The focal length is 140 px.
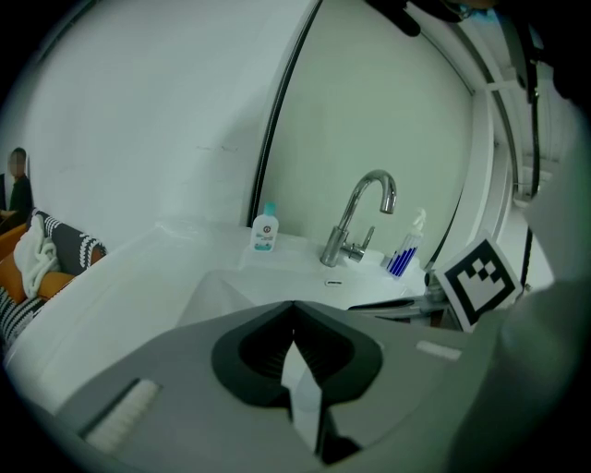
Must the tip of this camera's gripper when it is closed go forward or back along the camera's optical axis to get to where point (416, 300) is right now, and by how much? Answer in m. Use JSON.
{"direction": "forward", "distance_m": 0.024}

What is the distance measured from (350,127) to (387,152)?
0.216 meters

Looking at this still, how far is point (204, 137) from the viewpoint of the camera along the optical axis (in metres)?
0.274

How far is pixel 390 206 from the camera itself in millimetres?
196

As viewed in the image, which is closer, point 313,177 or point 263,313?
point 263,313

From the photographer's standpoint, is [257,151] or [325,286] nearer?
[325,286]

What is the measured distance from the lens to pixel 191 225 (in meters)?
0.323

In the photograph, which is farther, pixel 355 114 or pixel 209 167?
pixel 355 114

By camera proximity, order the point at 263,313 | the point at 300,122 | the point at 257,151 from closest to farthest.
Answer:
the point at 263,313 → the point at 257,151 → the point at 300,122

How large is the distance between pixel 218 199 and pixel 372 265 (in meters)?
0.528

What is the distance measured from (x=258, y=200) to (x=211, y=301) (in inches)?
14.85

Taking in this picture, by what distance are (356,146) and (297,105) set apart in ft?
0.924

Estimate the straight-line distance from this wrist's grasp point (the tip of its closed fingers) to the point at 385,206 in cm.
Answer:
19.0

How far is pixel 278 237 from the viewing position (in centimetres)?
38.8

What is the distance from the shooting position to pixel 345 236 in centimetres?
35.3

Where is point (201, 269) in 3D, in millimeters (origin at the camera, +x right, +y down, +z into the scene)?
(-193, 69, 249)

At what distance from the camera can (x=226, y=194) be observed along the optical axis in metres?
0.337

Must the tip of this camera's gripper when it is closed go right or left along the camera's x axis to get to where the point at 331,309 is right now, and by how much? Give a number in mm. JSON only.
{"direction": "right", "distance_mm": 18}

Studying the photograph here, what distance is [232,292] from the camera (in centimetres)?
28.6

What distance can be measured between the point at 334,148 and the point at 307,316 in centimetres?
57.7

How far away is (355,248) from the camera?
353mm

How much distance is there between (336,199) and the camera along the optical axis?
0.558m

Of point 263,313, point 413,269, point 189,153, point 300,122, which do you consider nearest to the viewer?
point 263,313

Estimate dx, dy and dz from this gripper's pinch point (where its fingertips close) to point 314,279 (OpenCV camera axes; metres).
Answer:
(0.037, 0.055, 0.224)

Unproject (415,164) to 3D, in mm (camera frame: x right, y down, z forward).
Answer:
(626, -374, 556)

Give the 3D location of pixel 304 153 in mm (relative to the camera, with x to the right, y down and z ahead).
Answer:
(29, -304, 473)

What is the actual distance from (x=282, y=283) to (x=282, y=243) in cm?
11.5
